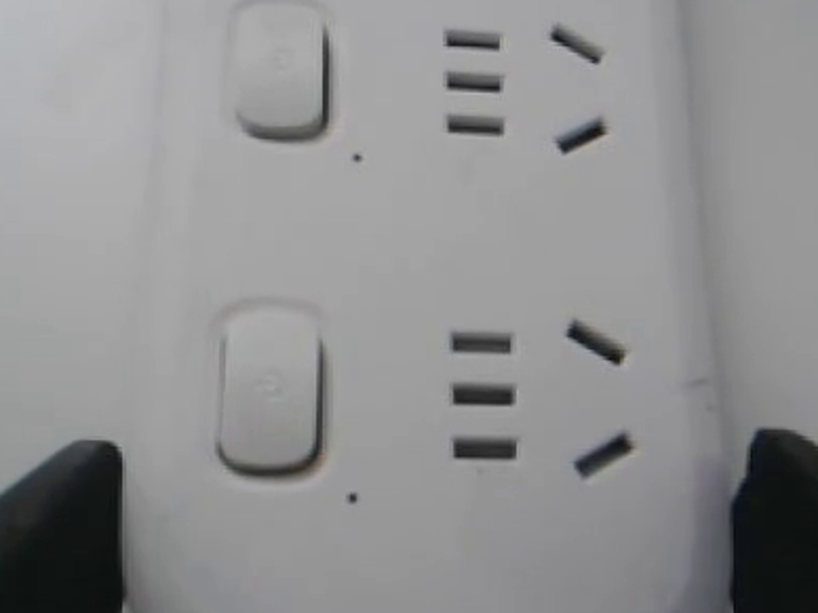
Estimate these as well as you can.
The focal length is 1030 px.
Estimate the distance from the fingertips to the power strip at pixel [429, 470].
1.0 cm

